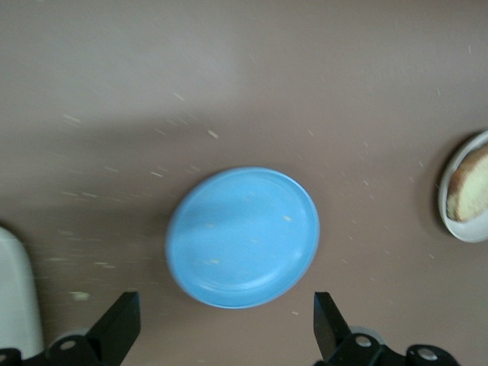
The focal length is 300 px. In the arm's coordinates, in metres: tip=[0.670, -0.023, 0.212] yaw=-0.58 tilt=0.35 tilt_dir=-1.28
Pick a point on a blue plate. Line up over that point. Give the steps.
Blue plate: pixel (242, 238)
Spot straight below the gripper: (189, 185)
Error right in the picture ≈ 0.065 m
Error up in the picture ≈ -0.081 m
Picture right, in the arm's axes = (cos(yaw), sin(yaw)) = (cos(-0.58), sin(-0.58)) = (0.836, -0.548)
Picture up, in the arm's axes = (-sin(yaw), cos(yaw)) = (0.548, 0.836)
Move = error right * picture right + error up * picture up = 0.065 * (0.836, -0.548) + (-0.081) * (0.548, 0.836) = (0.010, -0.103) m
Target = tip + move = (0.670, -0.023) + (0.010, -0.103) = (0.680, -0.126) m
Distance to move = sqrt(0.010^2 + (-0.103)^2) = 0.103 m
Lined up already (within 0.02 m)? 0.103 >= 0.02, so no
